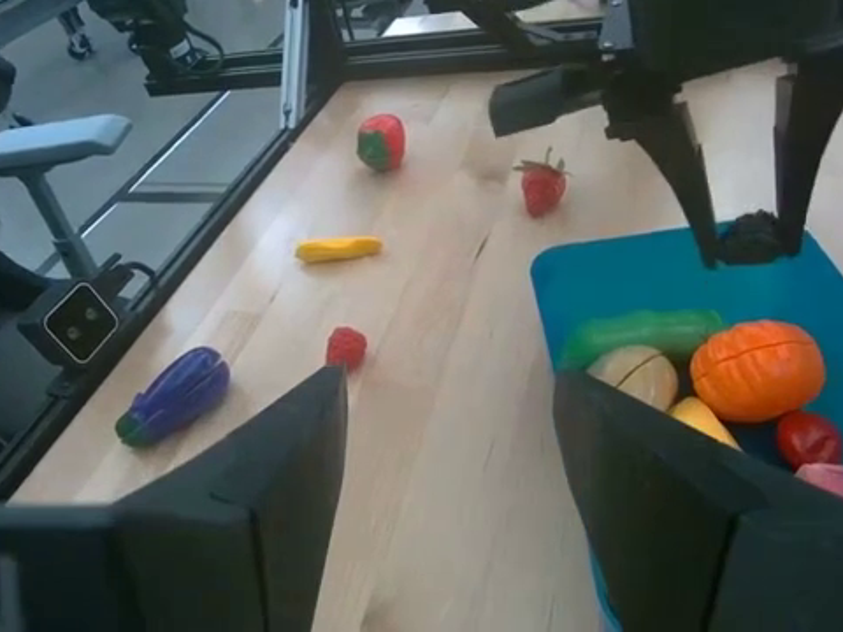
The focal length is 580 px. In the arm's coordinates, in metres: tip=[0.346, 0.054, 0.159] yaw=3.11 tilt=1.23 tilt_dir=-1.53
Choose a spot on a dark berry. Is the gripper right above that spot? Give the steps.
Dark berry: at (747, 236)
Going straight down, the gripper lands: below the picture
Gap right in the picture ≈ 0.127 m
Gap up in the picture ≈ 0.136 m
Picture right, in the arm's axes = (cos(yaw), sin(yaw)) = (cos(3.11), sin(3.11)) = (-1.000, 0.032)
Picture up, in the arm's axes = (-sin(yaw), cos(yaw)) = (-0.032, -1.000)
Move = gap right × picture right + gap up × picture up = 0.127 × (-1.000, 0.032) + 0.136 × (-0.032, -1.000) = (-0.131, -0.132) m
Goal = tip + move = (0.346, 0.054) + (-0.131, -0.132) = (0.215, -0.078) m
Distance to move = √((-0.131)² + (-0.132)²) = 0.186 m
Lined up (within 0.02 m)? 0.186 ≥ 0.02, so no
